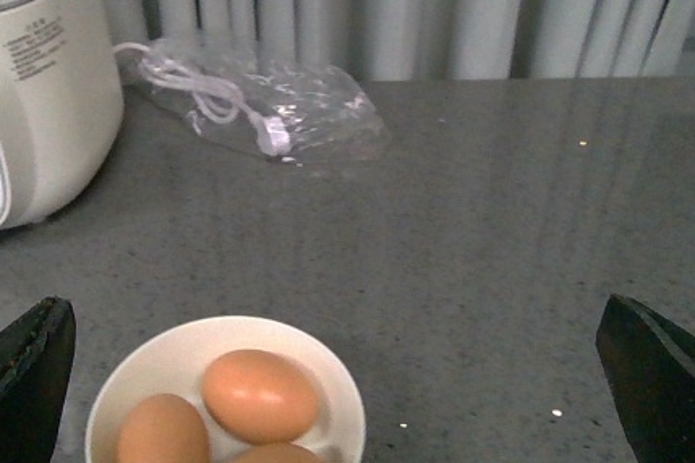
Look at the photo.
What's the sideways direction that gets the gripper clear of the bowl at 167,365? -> right
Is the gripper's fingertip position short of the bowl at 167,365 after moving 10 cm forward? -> yep
